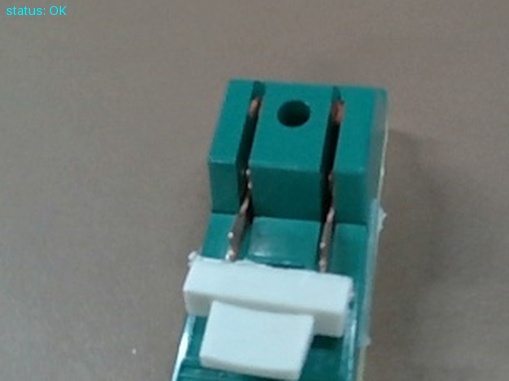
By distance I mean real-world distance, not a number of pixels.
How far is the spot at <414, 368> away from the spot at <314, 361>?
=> 0.041 m.
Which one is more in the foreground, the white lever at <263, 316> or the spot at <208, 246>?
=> The white lever at <263, 316>.
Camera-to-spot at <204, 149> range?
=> 0.230 m.
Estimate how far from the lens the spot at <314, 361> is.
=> 0.153 m.
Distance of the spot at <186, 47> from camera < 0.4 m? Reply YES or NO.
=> YES.
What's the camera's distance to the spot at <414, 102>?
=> 0.225 m.
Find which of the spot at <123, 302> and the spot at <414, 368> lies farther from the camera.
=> The spot at <123, 302>.
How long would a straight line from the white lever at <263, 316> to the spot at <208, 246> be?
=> 0.032 m.
